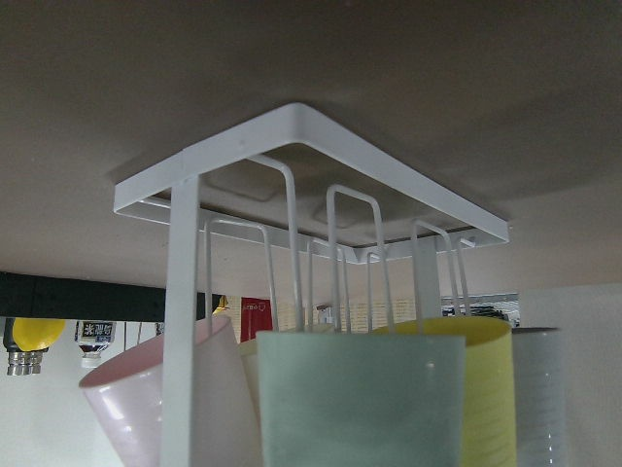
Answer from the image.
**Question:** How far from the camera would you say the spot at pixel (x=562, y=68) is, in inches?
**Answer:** roughly 5.6 in

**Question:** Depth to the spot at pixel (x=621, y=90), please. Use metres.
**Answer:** roughly 0.154 m

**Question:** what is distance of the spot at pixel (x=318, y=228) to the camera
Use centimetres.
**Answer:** roughly 33.1 cm

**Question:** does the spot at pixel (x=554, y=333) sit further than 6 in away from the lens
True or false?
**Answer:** true

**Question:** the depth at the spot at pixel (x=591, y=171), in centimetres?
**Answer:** roughly 22.7 cm

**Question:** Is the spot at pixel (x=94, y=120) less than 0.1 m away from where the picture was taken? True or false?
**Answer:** false

